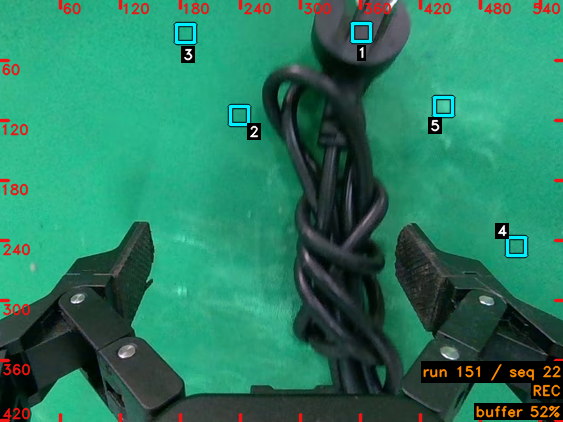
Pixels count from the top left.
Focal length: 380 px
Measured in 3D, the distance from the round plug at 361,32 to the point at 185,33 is 7.8 cm.
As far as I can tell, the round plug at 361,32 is 13.9 cm from the camera.
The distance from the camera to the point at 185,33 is 16.7 cm.
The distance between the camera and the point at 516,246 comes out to 17.8 cm.
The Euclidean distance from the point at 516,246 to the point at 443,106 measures 7.0 cm.
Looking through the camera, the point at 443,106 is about 17.5 cm away.
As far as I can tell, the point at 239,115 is 17.0 cm from the camera.
